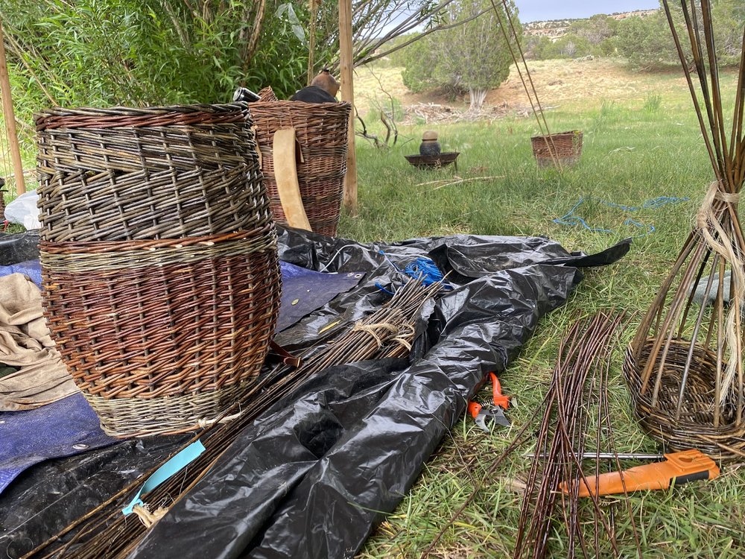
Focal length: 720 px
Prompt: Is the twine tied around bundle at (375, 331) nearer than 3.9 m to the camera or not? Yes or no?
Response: Yes

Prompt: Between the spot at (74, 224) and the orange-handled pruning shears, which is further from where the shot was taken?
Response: The orange-handled pruning shears

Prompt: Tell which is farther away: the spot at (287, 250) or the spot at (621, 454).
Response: The spot at (287, 250)

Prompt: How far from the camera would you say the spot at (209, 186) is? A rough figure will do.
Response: Approximately 1.3 m

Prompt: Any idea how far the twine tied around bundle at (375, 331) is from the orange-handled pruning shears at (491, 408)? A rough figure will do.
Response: Approximately 0.4 m

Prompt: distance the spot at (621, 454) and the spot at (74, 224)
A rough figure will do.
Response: Approximately 1.1 m

